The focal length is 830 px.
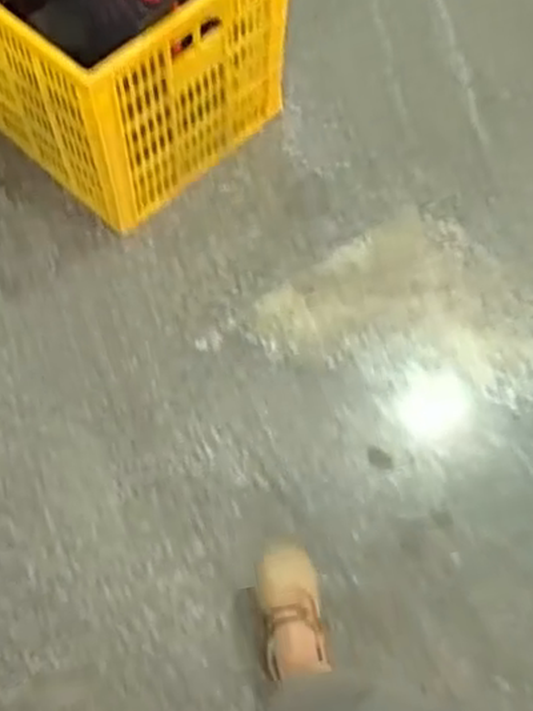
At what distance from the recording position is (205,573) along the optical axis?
4.356 feet

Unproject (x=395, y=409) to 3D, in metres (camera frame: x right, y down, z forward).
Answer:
(0.222, 0.094, 1.473)

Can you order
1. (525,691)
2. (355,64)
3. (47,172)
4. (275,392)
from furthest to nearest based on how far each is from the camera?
(355,64) > (47,172) > (275,392) > (525,691)

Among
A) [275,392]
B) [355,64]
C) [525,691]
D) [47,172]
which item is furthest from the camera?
[355,64]

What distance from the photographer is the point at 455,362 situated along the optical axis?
5.018 feet

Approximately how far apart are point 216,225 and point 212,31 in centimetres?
36.1

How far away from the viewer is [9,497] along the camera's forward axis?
1.368m

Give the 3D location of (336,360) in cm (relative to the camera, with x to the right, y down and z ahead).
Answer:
(12.3, 0.9, 150.3)

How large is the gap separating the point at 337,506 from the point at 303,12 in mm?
1146

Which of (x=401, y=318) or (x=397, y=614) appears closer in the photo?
(x=397, y=614)

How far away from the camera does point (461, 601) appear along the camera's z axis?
51.78 inches

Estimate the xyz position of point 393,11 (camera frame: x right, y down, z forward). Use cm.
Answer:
(29.1, -79.3, 195.0)

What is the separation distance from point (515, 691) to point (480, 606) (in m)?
0.126

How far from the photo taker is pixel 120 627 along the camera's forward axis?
1.268 m

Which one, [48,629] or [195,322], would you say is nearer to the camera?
[48,629]

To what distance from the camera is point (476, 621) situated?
4.271 feet

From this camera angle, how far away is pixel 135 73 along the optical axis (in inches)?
52.55

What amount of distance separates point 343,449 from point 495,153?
0.748 metres

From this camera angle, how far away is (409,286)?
1585mm

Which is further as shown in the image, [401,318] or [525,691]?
[401,318]

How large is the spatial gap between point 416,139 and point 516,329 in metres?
0.483

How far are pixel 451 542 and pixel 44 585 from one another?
0.649 metres

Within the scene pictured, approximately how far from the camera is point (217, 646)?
127.6 cm
